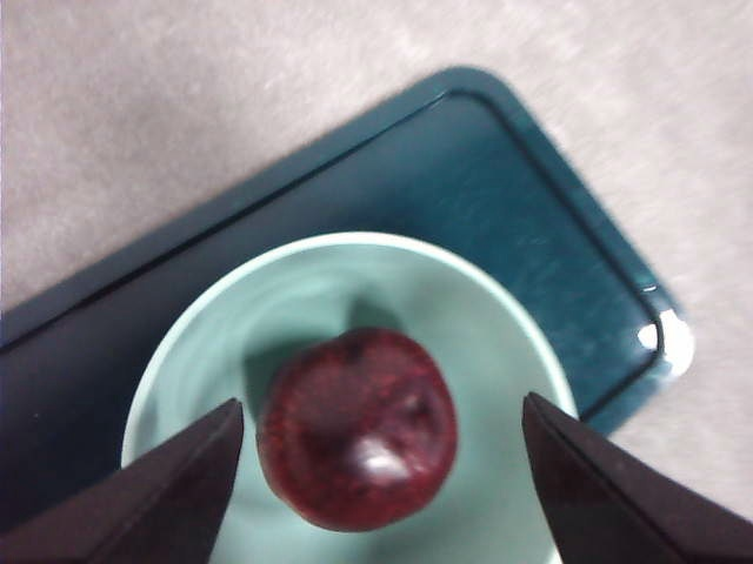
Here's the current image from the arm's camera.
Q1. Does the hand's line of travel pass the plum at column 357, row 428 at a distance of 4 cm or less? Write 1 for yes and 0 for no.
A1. 1

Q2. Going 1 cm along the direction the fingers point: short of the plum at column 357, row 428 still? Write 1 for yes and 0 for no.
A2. 1

